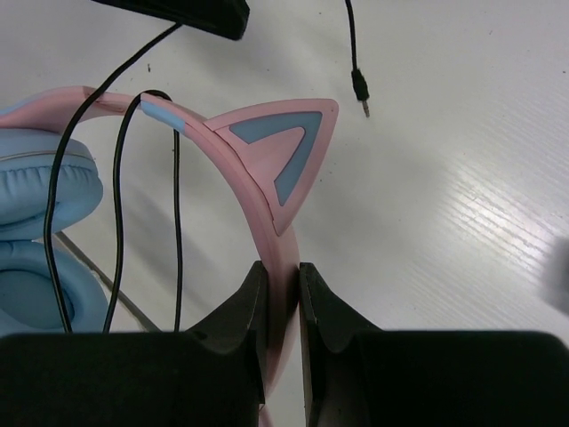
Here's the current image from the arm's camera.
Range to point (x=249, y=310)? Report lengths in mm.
~92 mm.

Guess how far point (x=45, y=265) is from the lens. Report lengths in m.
~0.184 m.

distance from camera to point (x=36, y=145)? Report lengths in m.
~0.158 m.

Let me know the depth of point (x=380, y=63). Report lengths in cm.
~28.2 cm.

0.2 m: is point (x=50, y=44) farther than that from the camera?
Yes.

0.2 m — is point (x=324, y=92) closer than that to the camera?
No.

